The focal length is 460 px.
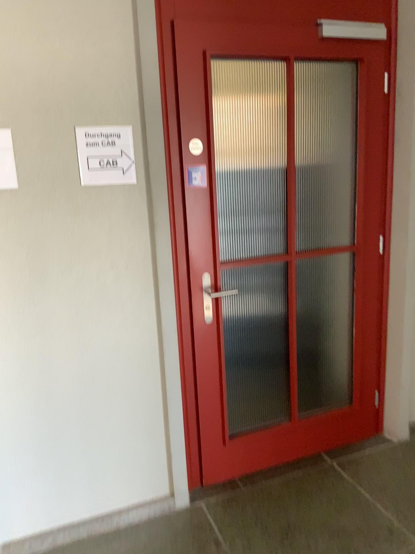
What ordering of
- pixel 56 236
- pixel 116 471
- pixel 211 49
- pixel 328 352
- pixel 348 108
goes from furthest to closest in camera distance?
pixel 328 352 > pixel 348 108 > pixel 116 471 > pixel 211 49 > pixel 56 236

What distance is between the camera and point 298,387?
7.80 feet

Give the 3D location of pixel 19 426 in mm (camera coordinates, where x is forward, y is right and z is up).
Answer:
(1854, -754, -626)

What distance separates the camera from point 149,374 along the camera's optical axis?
79.4 inches

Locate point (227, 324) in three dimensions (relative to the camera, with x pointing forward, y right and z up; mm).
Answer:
(2168, 96, -253)

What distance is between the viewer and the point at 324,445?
98.4 inches

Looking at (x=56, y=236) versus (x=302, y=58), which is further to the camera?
(x=302, y=58)

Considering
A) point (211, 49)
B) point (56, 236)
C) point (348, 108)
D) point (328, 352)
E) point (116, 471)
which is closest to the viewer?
point (56, 236)

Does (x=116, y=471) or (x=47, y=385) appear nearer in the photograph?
(x=47, y=385)

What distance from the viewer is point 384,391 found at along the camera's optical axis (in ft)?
8.45

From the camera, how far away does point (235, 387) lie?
7.43ft

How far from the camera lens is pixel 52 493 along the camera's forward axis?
1961mm

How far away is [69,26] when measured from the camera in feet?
5.38

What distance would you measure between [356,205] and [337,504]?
57.6 inches

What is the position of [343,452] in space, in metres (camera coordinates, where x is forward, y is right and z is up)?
(2.48, 0.74, -0.98)

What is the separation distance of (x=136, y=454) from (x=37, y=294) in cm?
86

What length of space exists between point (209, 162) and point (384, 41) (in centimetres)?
103

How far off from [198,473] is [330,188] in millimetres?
1649

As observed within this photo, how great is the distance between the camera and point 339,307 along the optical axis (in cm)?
271

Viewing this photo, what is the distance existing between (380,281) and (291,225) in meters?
0.63

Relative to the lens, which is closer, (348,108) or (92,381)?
(92,381)

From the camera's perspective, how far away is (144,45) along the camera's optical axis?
172 centimetres

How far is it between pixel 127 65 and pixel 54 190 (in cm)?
55
